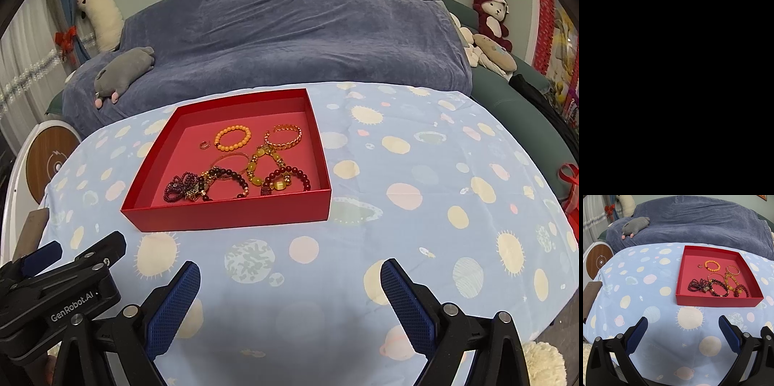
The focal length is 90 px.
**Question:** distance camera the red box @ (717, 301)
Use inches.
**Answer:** 7.7

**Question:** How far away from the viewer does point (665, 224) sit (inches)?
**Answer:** 39.5

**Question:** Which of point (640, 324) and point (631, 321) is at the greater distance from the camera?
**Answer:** point (631, 321)

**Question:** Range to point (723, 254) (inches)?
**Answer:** 13.1

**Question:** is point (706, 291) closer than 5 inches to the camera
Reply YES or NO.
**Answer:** NO.

